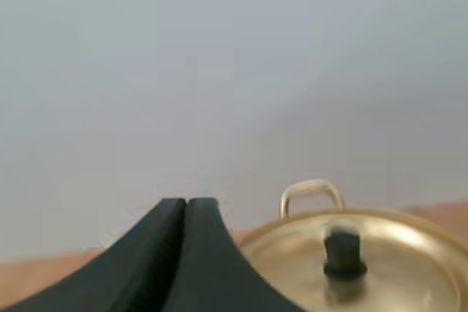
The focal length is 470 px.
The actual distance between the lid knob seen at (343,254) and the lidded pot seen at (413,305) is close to 2 inches.
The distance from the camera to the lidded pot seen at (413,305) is 10 inches.
